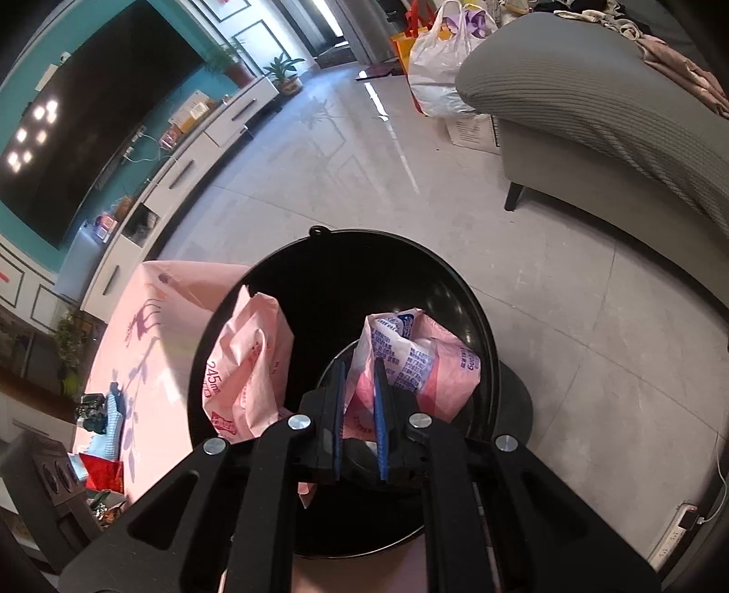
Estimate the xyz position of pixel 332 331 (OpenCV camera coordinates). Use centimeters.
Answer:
(-2.5, 3.1, 24.8)

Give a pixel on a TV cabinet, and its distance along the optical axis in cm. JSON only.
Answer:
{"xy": [182, 168], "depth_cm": 138.6}

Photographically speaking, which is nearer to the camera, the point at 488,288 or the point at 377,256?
the point at 377,256

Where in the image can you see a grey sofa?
[614,119]

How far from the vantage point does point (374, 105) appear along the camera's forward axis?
1.15m

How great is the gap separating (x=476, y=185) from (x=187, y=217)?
1702 millimetres

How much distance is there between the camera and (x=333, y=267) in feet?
0.71

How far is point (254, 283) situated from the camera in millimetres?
218

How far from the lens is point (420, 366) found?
119 millimetres

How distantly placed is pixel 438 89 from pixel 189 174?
158.6 cm

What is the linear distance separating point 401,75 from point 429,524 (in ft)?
5.85

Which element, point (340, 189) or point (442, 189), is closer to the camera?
point (442, 189)

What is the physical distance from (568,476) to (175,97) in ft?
8.53

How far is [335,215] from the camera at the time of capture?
34.09 inches

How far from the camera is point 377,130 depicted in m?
1.01

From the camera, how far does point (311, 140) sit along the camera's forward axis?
122.1 cm

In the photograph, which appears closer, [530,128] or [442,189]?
[530,128]

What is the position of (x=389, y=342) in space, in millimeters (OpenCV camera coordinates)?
(13, 21, 123)

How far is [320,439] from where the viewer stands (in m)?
0.07
